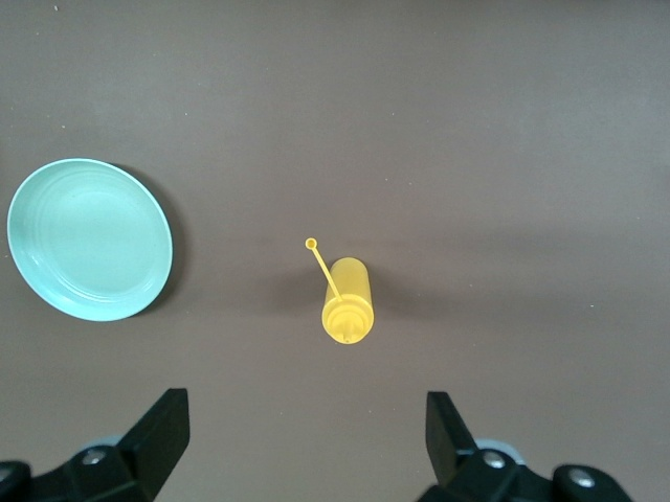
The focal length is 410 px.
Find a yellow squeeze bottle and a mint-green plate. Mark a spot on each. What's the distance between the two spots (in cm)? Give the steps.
Yellow squeeze bottle: at (348, 318), depth ≈ 35.5 cm
Mint-green plate: at (89, 230), depth ≈ 49.5 cm
Difference across the image ≈ 32.6 cm
Depth difference = 49.5 - 35.5 = 14.0 cm
Straight-line distance = √(difference across the image² + depth difference²) = √(32.6² + 14.0²) = 35.5 cm
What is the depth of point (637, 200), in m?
0.469
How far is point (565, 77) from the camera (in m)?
0.442
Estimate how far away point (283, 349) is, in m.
0.529
